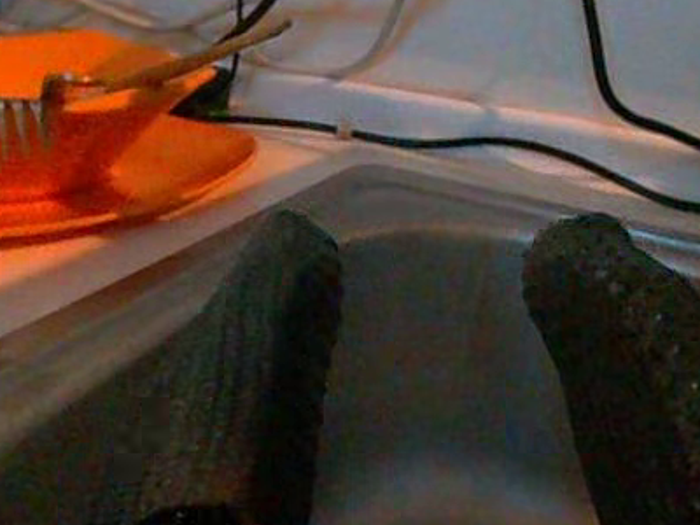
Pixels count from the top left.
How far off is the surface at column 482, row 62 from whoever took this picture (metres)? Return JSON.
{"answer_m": 0.425}
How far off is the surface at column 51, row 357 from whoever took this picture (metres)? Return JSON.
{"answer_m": 0.221}
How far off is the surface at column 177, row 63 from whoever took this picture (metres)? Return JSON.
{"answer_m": 0.277}
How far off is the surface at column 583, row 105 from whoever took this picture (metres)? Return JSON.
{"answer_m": 0.406}
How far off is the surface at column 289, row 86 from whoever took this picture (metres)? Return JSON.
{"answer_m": 0.485}
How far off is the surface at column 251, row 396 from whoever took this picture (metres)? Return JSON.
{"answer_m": 0.067}
